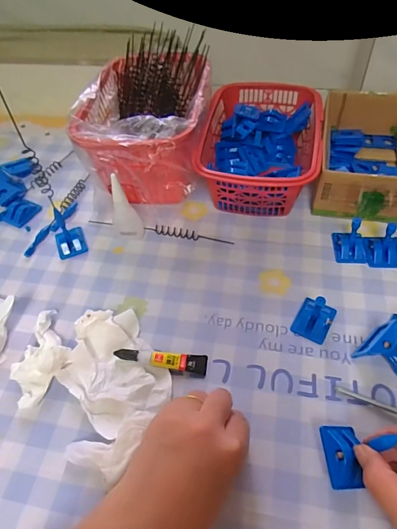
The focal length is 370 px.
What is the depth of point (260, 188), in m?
0.465
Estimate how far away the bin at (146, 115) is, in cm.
51.6
